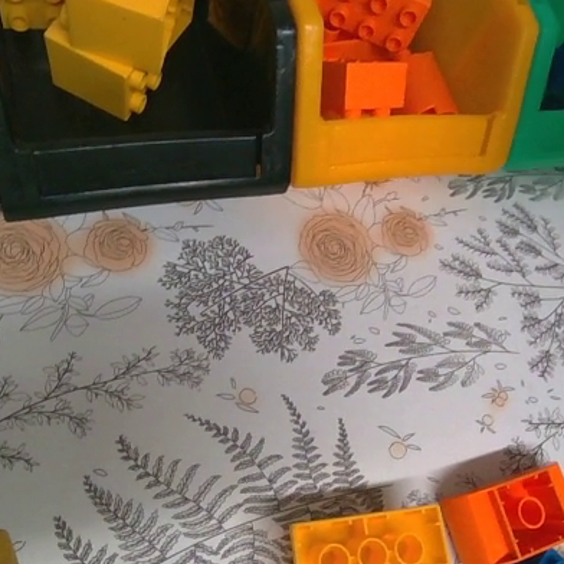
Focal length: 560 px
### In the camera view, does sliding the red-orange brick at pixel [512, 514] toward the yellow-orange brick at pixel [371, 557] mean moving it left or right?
left

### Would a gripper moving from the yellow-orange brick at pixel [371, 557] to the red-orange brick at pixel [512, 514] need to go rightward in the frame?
yes

